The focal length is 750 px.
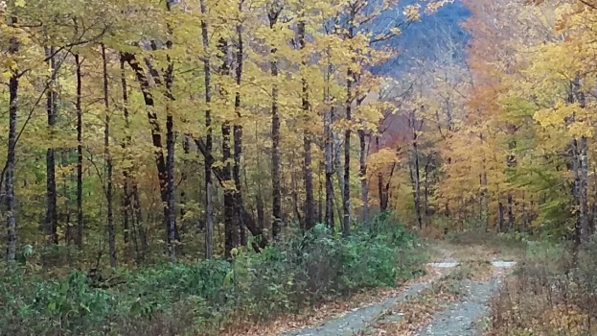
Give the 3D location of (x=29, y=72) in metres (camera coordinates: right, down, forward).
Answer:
(-6.16, -2.21, 17.98)

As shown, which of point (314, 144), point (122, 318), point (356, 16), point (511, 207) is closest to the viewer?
point (122, 318)

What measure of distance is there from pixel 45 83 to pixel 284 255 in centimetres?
685

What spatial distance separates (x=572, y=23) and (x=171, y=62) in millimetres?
10968

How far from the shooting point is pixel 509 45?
28384mm

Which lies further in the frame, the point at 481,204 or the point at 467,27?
the point at 481,204

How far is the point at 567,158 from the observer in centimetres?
3031

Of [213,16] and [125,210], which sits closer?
[213,16]

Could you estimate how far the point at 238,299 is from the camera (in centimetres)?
1506

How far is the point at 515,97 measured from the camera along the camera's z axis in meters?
27.0

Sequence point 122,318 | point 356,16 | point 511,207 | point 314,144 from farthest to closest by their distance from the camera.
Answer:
point 511,207 → point 314,144 → point 356,16 → point 122,318

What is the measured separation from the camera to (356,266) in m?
18.8

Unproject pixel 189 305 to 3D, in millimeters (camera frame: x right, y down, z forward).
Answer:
(-2004, 2562, 14284)

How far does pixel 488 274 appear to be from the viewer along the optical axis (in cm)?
2259

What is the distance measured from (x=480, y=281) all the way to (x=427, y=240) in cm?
1603

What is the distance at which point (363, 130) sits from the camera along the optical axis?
88.3 ft

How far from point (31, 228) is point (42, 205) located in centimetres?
308

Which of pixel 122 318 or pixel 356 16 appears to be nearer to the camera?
pixel 122 318

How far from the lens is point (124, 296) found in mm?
14855

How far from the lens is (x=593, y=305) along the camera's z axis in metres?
11.4

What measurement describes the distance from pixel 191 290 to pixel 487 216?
35044mm

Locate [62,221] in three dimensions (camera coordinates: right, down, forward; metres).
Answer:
(-8.78, 1.99, 29.27)

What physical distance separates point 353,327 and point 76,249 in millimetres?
11819
